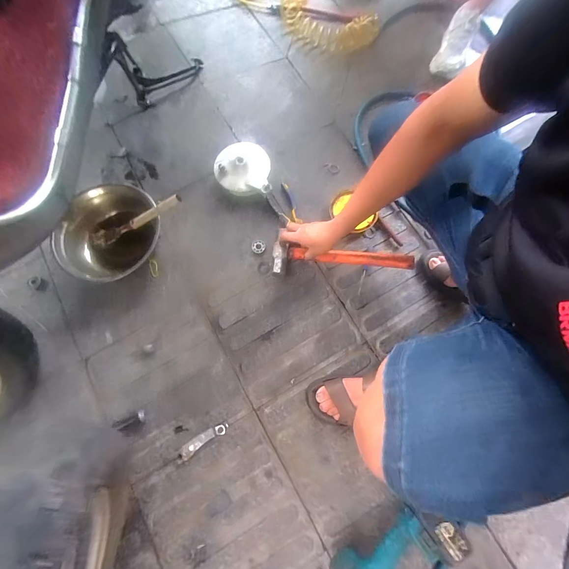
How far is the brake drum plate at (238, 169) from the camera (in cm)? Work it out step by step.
Edges: (213, 169), (270, 169)
Actual span across the line of sight ~ 15.2 cm
Span in pixels = 270 - 213 = 57 px
Focal length ~ 280 px
Depth = focal length * actual span / span in pixels = 280 * 15.2 / 57 = 74.7 cm
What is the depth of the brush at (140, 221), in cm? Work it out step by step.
Edges: (92, 242), (181, 200)
Actual span across the line of sight ~ 23.5 cm
Span in pixels = sqrt((181 - 92)**2 + (242 - 200)**2) = 98 px
Depth = focal length * actual span / span in pixels = 280 * 23.5 / 98 = 67.1 cm
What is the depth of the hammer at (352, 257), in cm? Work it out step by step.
Edges: (274, 261), (414, 257)
Actual span across the line of sight ~ 32.7 cm
Span in pixels = sqrt((414 - 274)**2 + (261 - 257)**2) = 140 px
Depth = focal length * actual span / span in pixels = 280 * 32.7 / 140 = 65.4 cm
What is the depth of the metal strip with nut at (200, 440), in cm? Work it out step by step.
Edges: (178, 457), (227, 423)
Actual span across the line of sight ~ 12.9 cm
Span in pixels = sqrt((227 - 178)**2 + (457 - 423)**2) = 60 px
Depth = focal length * actual span / span in pixels = 280 * 12.9 / 60 = 60.2 cm
